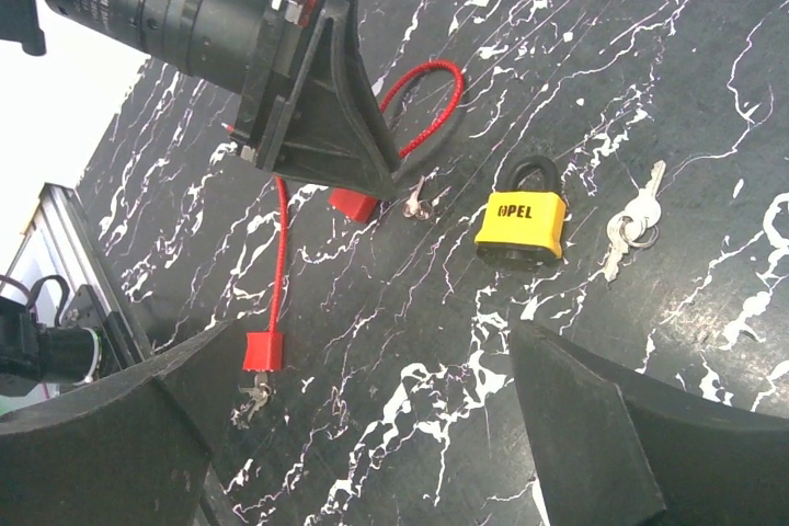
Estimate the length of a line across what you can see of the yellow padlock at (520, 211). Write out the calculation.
Physical size ≈ 4.6 cm
Edge pixels: (486, 208), (565, 216)
Size in the image = sqrt((565 - 486)^2 + (216 - 208)^2) = 79 px
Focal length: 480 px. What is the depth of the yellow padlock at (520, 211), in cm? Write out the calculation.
Depth = focal length * physical size / size in the image = 480 * 4.6 / 79 = 27.9 cm
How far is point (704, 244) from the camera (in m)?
0.250
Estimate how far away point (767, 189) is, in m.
0.239
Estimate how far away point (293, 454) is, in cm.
37.4
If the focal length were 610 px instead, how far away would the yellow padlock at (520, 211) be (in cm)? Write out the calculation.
Depth = focal length * physical size / size in the image = 610 * 4.6 / 79 = 35.5 cm
